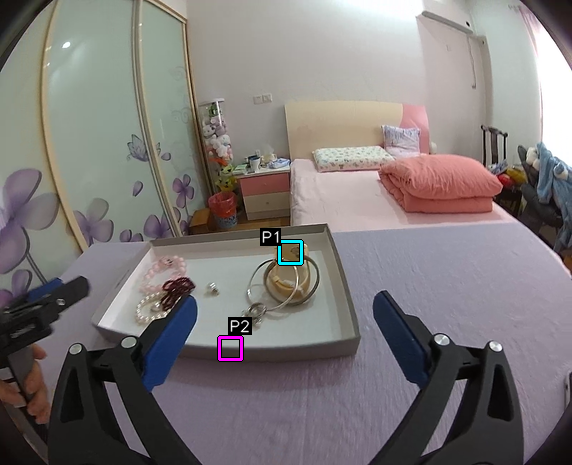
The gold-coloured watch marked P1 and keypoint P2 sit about 15.7 centimeters from each other.
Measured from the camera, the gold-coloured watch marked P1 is 29.6 centimeters away.
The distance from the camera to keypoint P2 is 16.9 centimeters.
